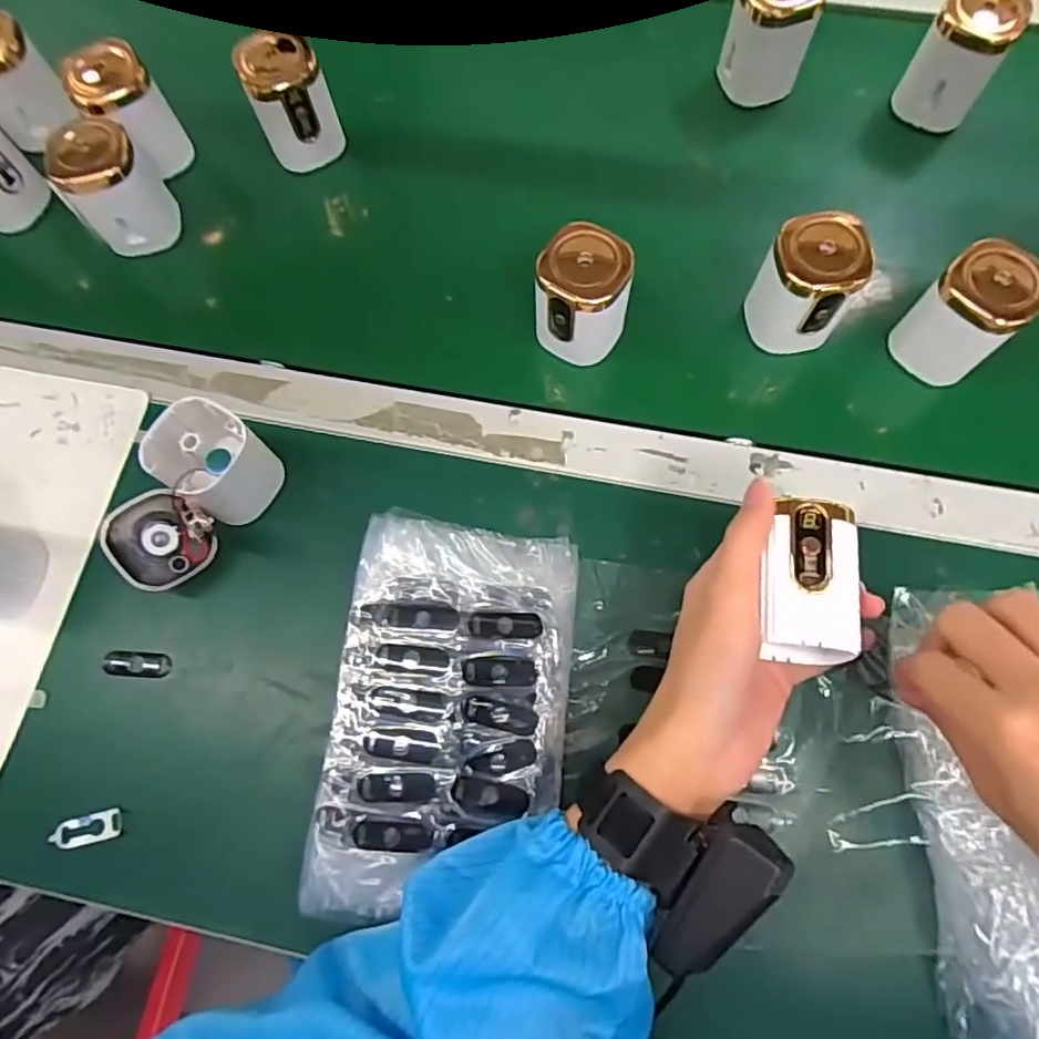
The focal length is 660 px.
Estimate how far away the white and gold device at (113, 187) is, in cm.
47.1
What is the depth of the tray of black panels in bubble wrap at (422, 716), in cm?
37.1
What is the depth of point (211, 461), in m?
0.377
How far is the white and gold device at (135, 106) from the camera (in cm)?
48.5
